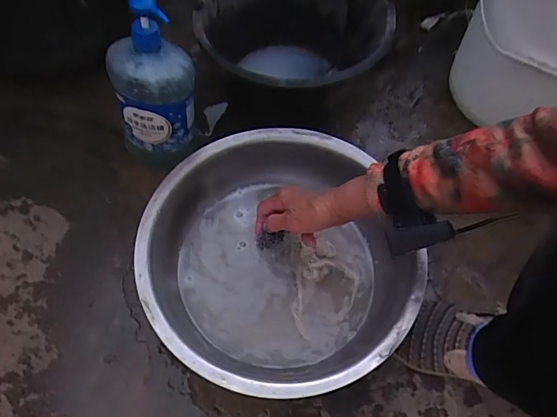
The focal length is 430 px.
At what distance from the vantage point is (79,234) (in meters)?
0.635

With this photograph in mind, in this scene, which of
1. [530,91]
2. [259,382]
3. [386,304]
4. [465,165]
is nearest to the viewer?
[465,165]

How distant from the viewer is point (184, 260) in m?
0.615

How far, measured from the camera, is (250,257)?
623 millimetres

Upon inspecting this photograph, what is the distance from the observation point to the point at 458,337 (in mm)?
511

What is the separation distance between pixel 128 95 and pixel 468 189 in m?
0.446

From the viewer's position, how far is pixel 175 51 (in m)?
0.581

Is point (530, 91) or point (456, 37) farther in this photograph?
point (456, 37)

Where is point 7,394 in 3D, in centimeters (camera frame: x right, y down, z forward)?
(-32.6, 22.4, 51.9)

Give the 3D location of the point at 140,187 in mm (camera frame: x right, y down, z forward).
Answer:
(-227, -34, 713)

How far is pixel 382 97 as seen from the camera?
805 millimetres

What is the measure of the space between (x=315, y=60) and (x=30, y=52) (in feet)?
1.638

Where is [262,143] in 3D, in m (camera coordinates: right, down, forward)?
(-0.023, -0.095, 0.630)

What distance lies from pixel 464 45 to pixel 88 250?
714 mm

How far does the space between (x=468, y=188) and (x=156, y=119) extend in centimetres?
42.7

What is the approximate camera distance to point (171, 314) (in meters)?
0.521

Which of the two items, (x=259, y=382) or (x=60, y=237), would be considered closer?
(x=259, y=382)

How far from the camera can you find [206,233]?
2.081 feet

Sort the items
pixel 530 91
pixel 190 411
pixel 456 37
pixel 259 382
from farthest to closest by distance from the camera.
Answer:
1. pixel 456 37
2. pixel 530 91
3. pixel 190 411
4. pixel 259 382

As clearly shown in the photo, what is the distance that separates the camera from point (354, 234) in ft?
2.145

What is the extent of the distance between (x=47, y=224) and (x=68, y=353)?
0.196 meters

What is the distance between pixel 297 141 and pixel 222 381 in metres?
0.341

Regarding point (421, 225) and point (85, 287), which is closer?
point (421, 225)
